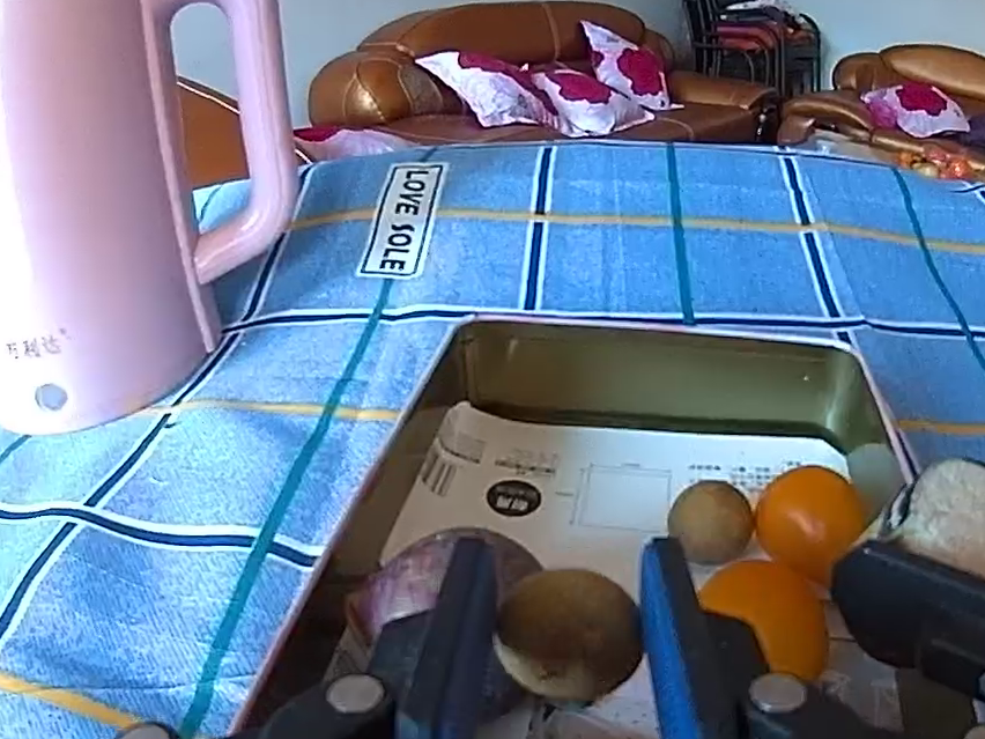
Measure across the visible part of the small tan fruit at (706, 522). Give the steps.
Real size: about 2.6 cm
Edges: (667, 522), (753, 522)
Size in pixels = 753 - 667 = 86 px
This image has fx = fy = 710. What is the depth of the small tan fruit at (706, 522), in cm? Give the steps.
Distance = focal length * real size / size in pixels = 710 * 2.6 / 86 = 21.5 cm
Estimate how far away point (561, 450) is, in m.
0.266
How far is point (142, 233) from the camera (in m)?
0.272
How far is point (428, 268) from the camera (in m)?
0.369
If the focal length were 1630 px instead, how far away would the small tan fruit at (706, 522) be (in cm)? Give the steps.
Distance = focal length * real size / size in pixels = 1630 * 2.6 / 86 = 49.3 cm
